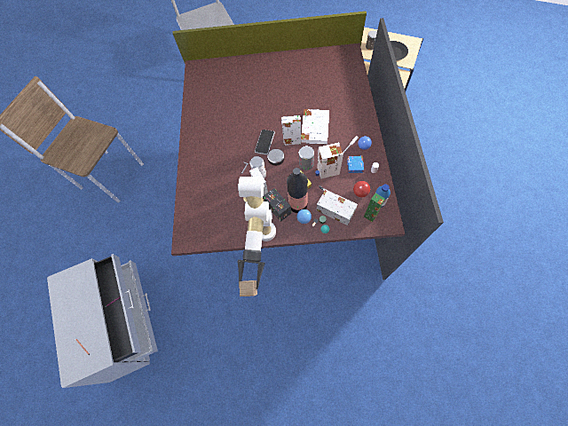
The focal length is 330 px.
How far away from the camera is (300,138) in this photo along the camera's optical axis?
1669mm

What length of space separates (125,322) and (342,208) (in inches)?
57.34

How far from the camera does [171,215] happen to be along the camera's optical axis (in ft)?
8.667

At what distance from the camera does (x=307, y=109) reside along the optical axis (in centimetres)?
177.0

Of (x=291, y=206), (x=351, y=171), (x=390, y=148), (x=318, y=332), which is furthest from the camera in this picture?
(x=318, y=332)

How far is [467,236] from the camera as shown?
2425 millimetres

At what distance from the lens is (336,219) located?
4.994ft

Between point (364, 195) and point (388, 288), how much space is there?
1.055 m

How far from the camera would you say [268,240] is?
4.932 ft

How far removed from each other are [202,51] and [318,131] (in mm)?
901

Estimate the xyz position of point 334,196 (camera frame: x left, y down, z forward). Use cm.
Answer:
(-23.0, -7.5, 150.2)

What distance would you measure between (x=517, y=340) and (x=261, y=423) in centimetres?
172.5

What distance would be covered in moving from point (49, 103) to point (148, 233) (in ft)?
3.729

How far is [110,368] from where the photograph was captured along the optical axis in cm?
182.9

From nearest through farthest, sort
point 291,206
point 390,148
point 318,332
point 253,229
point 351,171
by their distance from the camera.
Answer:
point 253,229 → point 291,206 → point 351,171 → point 390,148 → point 318,332

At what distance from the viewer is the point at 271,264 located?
2426 mm

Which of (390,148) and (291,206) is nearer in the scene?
(291,206)

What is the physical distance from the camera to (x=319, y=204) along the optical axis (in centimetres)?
148.9

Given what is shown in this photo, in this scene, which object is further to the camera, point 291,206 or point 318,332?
point 318,332

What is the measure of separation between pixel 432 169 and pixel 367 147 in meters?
1.298

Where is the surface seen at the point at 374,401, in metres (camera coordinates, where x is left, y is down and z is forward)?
(-0.564, 1.169, 2.032)

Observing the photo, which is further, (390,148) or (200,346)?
(200,346)

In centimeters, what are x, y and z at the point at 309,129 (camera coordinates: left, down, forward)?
(-13.2, -43.9, 171.6)
